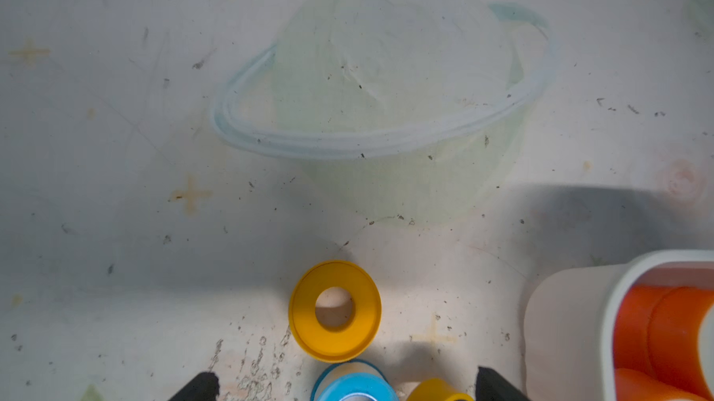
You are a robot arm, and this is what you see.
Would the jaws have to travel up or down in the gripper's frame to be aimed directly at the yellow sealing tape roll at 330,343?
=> down
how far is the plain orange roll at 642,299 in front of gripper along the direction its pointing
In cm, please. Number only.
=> 7.5
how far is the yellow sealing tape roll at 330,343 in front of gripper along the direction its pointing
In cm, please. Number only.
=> 4.9
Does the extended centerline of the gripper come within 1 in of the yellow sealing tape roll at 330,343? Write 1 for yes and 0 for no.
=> 0
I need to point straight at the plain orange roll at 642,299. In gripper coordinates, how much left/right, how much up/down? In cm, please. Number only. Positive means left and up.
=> -19.9, -3.4
